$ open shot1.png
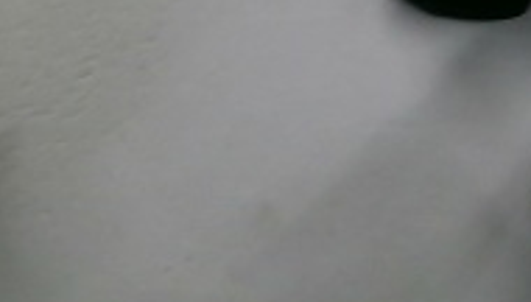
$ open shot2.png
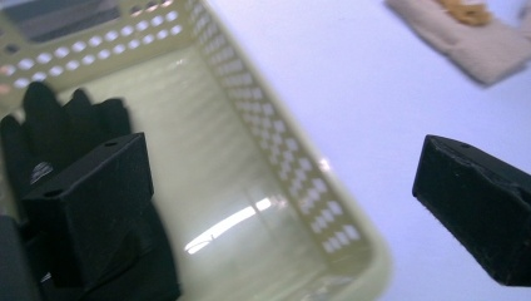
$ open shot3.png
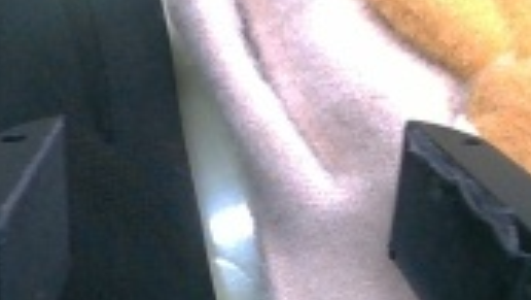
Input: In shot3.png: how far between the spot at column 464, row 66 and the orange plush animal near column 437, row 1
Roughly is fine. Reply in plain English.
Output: Straight line: 12mm.
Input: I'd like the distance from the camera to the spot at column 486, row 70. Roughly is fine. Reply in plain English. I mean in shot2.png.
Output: Approximately 277mm.
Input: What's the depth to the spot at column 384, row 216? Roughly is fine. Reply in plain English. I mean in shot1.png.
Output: Around 109mm.
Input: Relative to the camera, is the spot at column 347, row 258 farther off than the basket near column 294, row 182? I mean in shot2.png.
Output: no
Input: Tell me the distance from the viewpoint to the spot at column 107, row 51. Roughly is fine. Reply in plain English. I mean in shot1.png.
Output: The spot at column 107, row 51 sits about 112mm away.
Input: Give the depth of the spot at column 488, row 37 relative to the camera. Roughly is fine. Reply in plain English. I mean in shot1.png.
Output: 124mm from the camera.
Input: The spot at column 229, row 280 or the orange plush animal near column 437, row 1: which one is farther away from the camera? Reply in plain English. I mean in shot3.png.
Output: the spot at column 229, row 280
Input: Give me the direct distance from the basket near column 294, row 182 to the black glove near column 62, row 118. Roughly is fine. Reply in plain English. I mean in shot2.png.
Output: approx 197mm
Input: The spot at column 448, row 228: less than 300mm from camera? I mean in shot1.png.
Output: yes
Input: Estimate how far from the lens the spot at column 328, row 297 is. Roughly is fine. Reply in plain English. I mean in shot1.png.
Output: About 103mm.
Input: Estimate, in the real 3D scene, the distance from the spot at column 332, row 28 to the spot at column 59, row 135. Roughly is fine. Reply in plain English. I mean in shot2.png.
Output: It's about 297mm.
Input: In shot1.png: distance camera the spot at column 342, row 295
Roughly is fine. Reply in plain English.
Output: Roughly 103mm.
